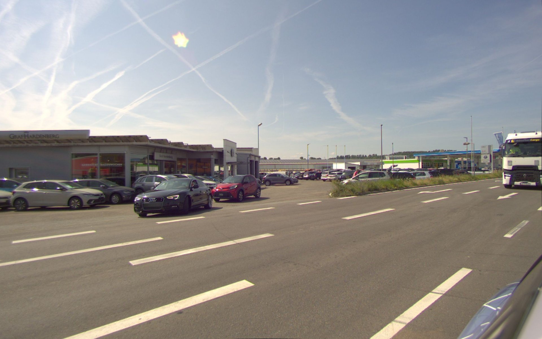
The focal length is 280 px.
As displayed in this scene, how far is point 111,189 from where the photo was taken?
639 inches

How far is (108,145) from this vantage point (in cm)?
1876

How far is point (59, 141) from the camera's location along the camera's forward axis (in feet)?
68.9

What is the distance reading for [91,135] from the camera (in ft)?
67.0

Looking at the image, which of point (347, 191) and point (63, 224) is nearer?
point (63, 224)

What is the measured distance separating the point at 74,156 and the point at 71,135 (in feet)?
4.41

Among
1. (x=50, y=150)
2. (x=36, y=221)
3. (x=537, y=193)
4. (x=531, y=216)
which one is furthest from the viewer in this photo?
(x=50, y=150)

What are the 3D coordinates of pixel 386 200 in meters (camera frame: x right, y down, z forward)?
(5.31, 1.48, 12.52)

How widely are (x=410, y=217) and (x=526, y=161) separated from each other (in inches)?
665

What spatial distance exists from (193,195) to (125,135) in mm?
13139

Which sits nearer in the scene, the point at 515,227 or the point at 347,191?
the point at 515,227

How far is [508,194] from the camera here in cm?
1496

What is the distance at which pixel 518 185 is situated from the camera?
21.5 m

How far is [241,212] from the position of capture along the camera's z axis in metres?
9.62

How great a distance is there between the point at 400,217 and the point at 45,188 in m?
16.0

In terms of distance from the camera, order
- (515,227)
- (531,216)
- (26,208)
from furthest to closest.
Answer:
(26,208) > (531,216) > (515,227)

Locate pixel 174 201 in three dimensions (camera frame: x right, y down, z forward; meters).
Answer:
(-3.13, 1.14, 9.42)

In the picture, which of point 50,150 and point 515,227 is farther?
point 50,150

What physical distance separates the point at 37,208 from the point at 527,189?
29.0 metres

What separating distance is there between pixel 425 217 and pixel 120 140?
20.6m

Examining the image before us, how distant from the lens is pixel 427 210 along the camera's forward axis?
971 centimetres

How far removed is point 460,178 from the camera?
27.3 meters

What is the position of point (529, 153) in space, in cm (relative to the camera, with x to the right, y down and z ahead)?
(1761, -85, 1886)
